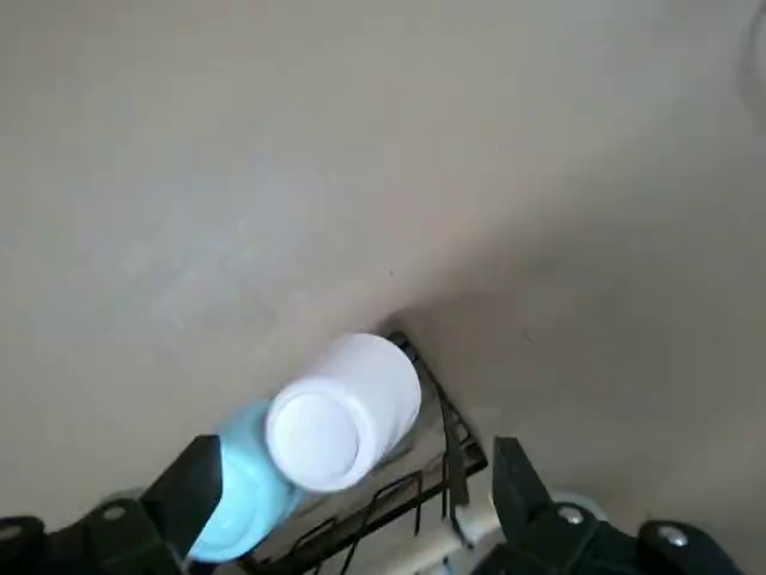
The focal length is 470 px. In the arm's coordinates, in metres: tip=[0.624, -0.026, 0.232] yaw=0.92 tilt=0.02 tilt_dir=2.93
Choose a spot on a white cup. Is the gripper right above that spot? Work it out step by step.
White cup: at (336, 419)
Going straight down, the gripper lands at: (374, 371)
Offset right in the image ~ -0.016 m
Offset up in the image ~ -0.016 m
Image right, in the arm's axes = (cos(yaw), sin(yaw)) = (cos(0.92), sin(0.92)) = (0.606, 0.796)
Image up, in the arm's axes = (-sin(yaw), cos(yaw)) = (-0.796, 0.606)
Move = offset right * image right + offset up * image up = -0.016 * (0.606, 0.796) + (-0.016) * (-0.796, 0.606) = (0.003, -0.022) m
Goal = tip + move = (0.624, -0.026) + (0.003, -0.022) = (0.627, -0.048) m
Distance to move = sqrt(0.003**2 + (-0.022)**2) = 0.022 m
Lined up (within 0.02 m)? 0.022 >= 0.02, so no
